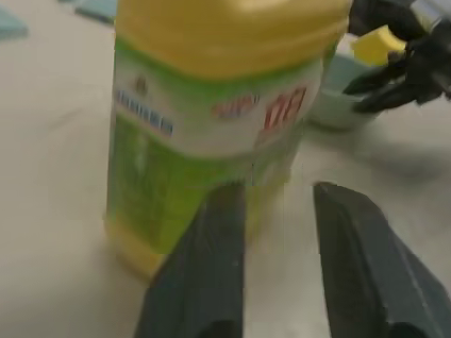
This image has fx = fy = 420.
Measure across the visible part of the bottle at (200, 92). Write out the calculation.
Physical span ≈ 9.8 cm
Opposite edges: (113, 88), (313, 99)
Apparent span = √((313 − 113)² + (99 − 88)²) = 200 px
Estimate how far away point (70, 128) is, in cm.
33.7
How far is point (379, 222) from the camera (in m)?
0.076
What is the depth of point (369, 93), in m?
0.426
